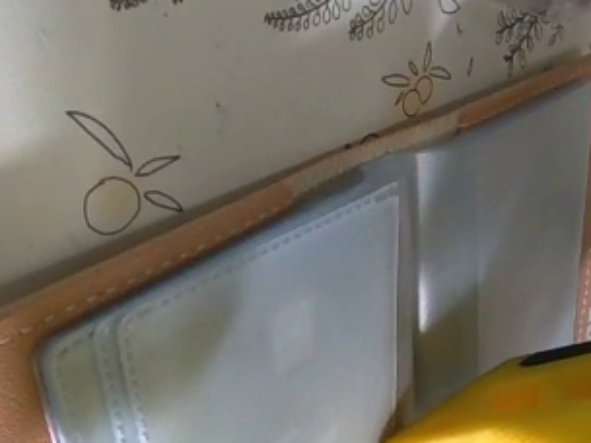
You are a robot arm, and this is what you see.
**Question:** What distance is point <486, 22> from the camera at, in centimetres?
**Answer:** around 15.1 cm

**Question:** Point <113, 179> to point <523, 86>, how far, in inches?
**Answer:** around 3.9 in

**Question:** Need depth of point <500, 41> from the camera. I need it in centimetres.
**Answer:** around 15.6 cm

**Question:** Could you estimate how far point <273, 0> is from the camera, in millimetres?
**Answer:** around 111 mm

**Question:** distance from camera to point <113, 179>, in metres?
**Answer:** around 0.098 m

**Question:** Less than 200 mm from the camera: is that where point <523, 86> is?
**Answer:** yes

